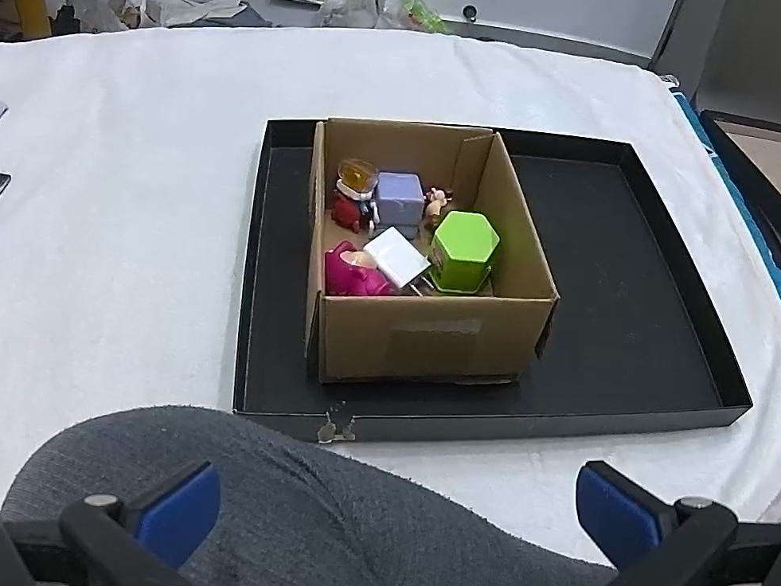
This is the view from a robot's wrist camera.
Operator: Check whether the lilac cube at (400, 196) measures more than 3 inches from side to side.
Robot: Nope
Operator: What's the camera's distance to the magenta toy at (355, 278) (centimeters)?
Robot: Approx. 45.5 centimeters
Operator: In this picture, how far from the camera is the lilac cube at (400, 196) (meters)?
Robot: Approx. 0.496 meters
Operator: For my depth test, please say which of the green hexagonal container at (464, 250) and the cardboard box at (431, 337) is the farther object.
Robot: The green hexagonal container
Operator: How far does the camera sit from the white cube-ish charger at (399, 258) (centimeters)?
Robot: Approx. 48.4 centimeters
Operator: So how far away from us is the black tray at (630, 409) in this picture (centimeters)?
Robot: Approx. 46.8 centimeters
